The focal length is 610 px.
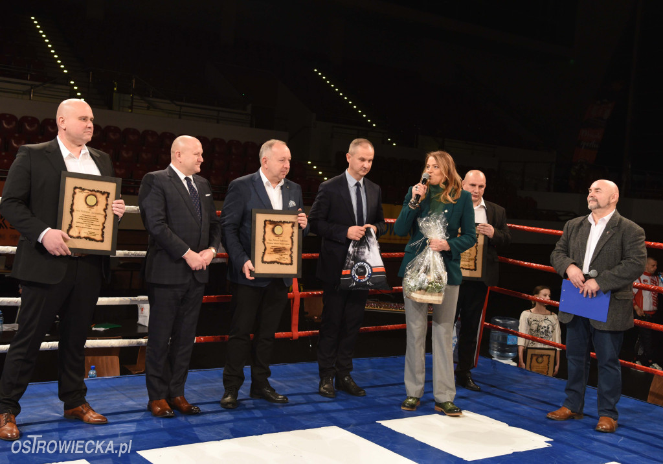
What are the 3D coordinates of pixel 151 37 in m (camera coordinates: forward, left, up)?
(15.31, 4.52, 4.88)

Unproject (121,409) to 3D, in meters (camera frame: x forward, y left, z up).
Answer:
(3.38, 1.16, -0.98)

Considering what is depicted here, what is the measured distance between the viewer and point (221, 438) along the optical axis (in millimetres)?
3078

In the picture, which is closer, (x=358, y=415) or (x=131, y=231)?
(x=358, y=415)

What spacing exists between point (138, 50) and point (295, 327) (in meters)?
12.7

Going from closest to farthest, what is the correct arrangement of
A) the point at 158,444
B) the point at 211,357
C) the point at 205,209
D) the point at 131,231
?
the point at 158,444
the point at 205,209
the point at 211,357
the point at 131,231

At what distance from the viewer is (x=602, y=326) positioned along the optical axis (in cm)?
362

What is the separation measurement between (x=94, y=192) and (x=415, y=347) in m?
2.07

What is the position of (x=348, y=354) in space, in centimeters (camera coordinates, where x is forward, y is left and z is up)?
(409, -11, -82)

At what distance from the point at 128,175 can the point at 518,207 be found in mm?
8541

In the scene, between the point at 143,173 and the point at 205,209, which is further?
the point at 143,173

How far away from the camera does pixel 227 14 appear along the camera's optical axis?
16.1 m

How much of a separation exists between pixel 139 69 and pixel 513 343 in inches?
453

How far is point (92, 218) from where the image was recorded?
306 cm

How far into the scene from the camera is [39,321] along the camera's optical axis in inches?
118

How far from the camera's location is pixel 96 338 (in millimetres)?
4520

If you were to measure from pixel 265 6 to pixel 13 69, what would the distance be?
7.61 metres

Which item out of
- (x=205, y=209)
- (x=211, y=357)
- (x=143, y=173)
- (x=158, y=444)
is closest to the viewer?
(x=158, y=444)

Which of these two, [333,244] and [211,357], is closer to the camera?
[333,244]

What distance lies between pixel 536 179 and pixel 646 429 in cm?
1206

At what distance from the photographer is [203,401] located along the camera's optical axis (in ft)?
12.0

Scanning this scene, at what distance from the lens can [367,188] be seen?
4074 mm

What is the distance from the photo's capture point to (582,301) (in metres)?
3.70
